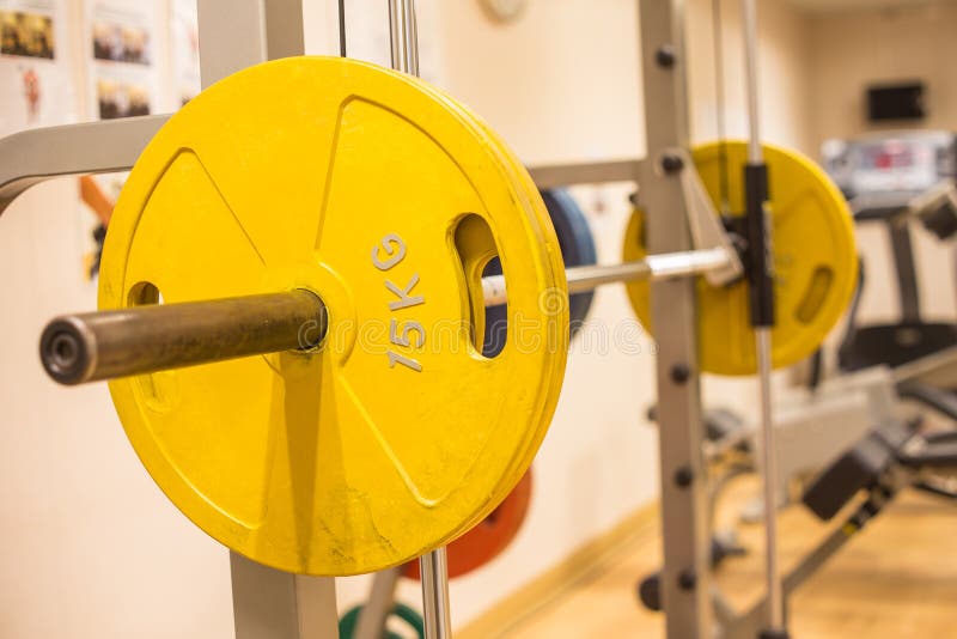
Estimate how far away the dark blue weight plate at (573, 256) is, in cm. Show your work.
Edges: (569, 193), (569, 338)
True size ≈ 28.5 cm
Apparent size = 338 − 193 = 145 px
Focal length ≈ 1030 px
Depth = focal length × true size ÷ apparent size = 1030 × 28.5 ÷ 145 = 202.4 cm
